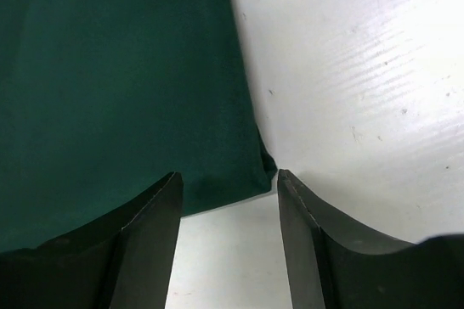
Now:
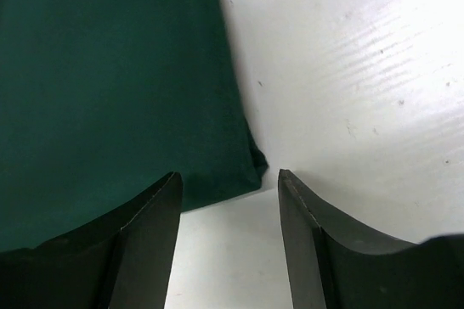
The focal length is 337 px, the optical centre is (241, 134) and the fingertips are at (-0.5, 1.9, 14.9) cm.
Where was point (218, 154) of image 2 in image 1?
[230, 158]
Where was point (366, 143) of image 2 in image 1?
[371, 149]
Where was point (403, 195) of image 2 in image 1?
[405, 199]
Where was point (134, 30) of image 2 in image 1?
[151, 41]
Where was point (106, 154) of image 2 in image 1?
[121, 158]
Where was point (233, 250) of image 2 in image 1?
[243, 250]
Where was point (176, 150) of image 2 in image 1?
[190, 154]
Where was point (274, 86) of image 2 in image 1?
[283, 94]
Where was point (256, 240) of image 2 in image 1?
[265, 241]
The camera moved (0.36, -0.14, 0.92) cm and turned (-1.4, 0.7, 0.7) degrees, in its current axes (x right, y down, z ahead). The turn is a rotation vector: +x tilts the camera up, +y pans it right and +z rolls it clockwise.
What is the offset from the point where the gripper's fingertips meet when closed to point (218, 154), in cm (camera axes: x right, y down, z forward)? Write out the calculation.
Same point in image 1: (230, 158)
Lens distortion: small
Corrected for the turn = (230, 158) rotated by (1.4, -0.7, -0.7) degrees = (226, 150)
Parallax in x = 226 − 218 = 8 px, too small to triangulate
Estimated depth ≈ 16.7 cm
Right of the camera = (x − centre x) × depth / focal length = (218 − 241) × 16.7 / 337 = -1.1 cm
Down from the camera = (y − centre y) × depth / focal length = (154 − 134) × 16.7 / 337 = 1.0 cm
Offset = (right, down, depth) − fingertips = (-1.1, 1.0, 16.7) − (-0.5, 1.9, 14.9) = (-0.6, -0.9, 1.8) cm
Would closing now pinch that exact spot? no
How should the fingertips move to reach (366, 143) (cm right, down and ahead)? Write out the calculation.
Same point in image 1: (371, 149)
Lens distortion: small
Corrected for the turn = (371, 149) rotated by (1.4, -0.7, -0.7) degrees = (366, 139)
Parallax in y = 139 − 143 = -4 px, too small to triangulate
Estimated depth ≈ 13.9 cm
Right of the camera = (x − centre x) × depth / focal length = (366 − 241) × 13.9 / 337 = 5.2 cm
Down from the camera = (y − centre y) × depth / focal length = (143 − 134) × 13.9 / 337 = 0.4 cm
Offset = (right, down, depth) − fingertips = (5.2, 0.4, 13.9) − (-0.5, 1.9, 14.9) = (5.7, -1.5, -1.0) cm
Would closing now pinch that exact spot? no
